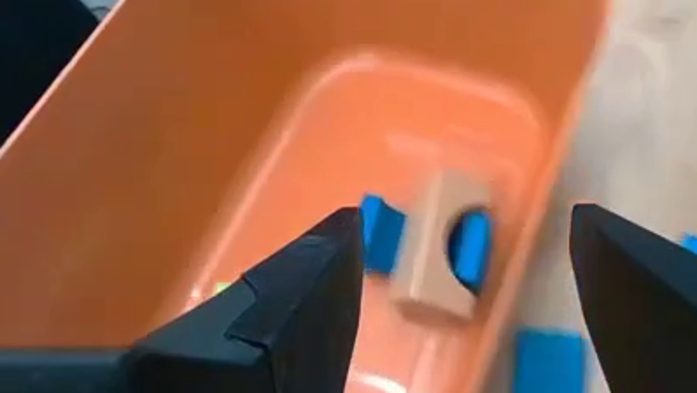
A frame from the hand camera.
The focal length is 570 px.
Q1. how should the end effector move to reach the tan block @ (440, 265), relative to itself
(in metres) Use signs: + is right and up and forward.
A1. (-0.001, -0.076, 0.112)

